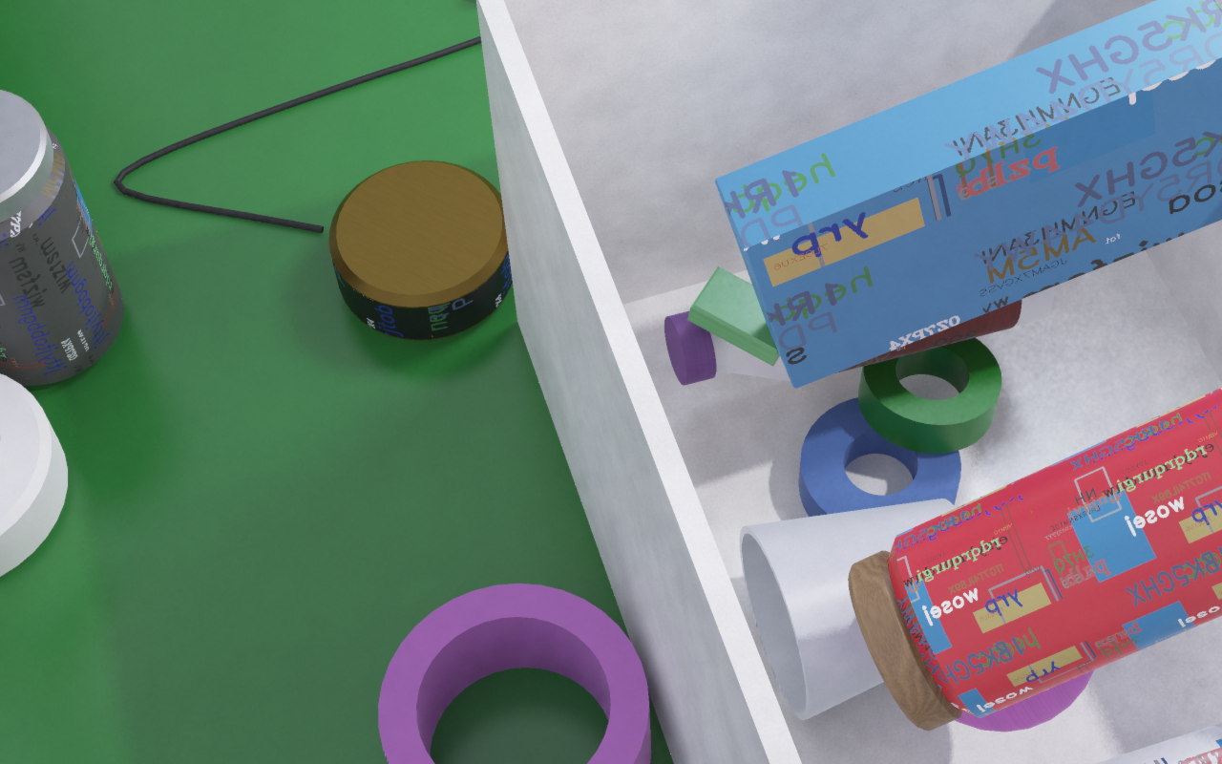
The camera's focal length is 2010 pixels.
[INFO] the jar at (1051, 572) / the can at (421, 250) distance (inches): 14.9
[INFO] distance camera to the can at (421, 250) (inches): 36.2
[INFO] front-most of the block at (734, 315), the jar at (1051, 572): jar
[INFO] point (663, 348) depth from viewpoint (inches): 36.4
[INFO] straight-line distance point (294, 625) to point (915, 641) (inches): 12.1
[INFO] depth order point (294, 625) vs point (915, 641) - farther: point (294, 625)
[INFO] lens-to-point (330, 577) distance (inches): 34.3
